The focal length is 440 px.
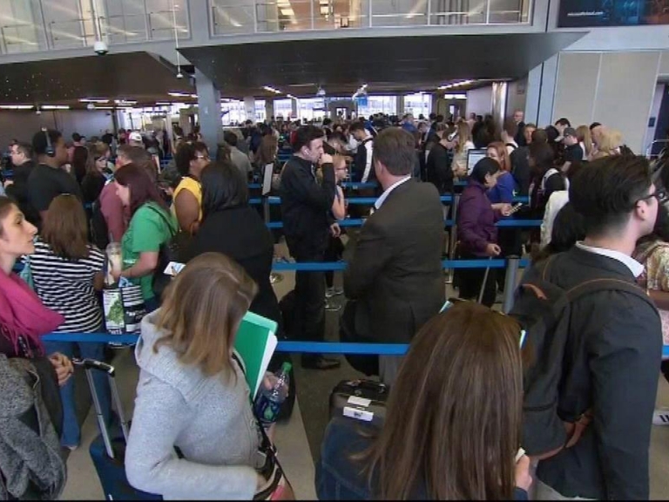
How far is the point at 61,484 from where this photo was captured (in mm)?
1274

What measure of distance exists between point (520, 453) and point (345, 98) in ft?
81.4

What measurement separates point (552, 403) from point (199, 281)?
110 centimetres

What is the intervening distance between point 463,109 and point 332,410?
22.1 m

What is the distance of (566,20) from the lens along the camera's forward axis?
9.75 meters

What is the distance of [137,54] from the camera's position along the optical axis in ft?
32.1

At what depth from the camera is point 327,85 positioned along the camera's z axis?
17160 millimetres

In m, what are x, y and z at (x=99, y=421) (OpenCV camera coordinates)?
(-0.92, 0.67, 1.67)

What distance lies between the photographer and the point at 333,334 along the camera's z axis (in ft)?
13.5

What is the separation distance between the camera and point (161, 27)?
1101 cm

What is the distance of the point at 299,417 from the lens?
115 inches

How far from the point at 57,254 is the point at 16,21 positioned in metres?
12.4

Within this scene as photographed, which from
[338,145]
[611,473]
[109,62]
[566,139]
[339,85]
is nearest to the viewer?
[611,473]

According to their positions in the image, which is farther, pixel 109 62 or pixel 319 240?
pixel 109 62

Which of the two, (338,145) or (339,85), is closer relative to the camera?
(338,145)

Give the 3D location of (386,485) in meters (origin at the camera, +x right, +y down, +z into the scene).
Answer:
(0.10, 0.47, 0.90)

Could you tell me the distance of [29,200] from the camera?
13.2ft

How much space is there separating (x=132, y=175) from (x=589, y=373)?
256 centimetres

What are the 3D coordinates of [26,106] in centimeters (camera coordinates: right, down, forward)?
(-1290, -604, 1761)

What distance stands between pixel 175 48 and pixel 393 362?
9949 millimetres

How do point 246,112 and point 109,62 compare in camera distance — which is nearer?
point 109,62

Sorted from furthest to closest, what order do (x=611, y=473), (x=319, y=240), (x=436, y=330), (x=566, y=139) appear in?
1. (x=566, y=139)
2. (x=319, y=240)
3. (x=611, y=473)
4. (x=436, y=330)

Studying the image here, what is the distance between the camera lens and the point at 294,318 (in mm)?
3634
